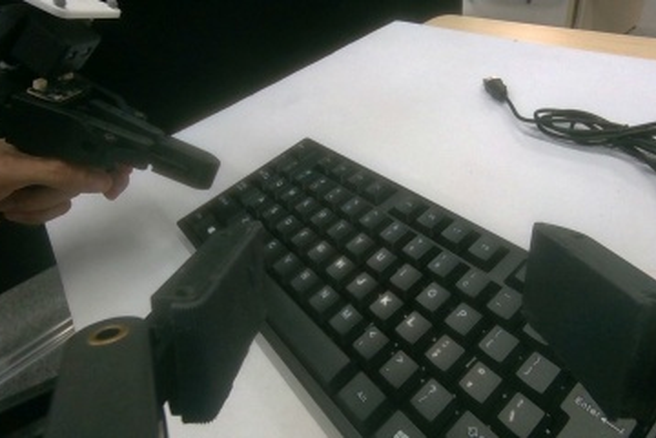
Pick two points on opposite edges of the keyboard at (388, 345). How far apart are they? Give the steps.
True size ≈ 12.7 cm
Edges: (317, 402), (517, 246)
Size in the image = √((517 - 317)² + (402 - 246)²) = 254 px
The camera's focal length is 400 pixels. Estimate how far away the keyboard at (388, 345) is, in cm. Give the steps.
Distance = focal length × true size / size in the image = 400 × 12.7 / 254 = 20.0 cm
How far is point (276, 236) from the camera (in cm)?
26.2
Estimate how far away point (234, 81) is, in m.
0.549
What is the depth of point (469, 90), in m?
0.384
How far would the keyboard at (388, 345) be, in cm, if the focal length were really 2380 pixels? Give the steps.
Distance = focal length × true size / size in the image = 2380 × 12.7 / 254 = 119.0 cm
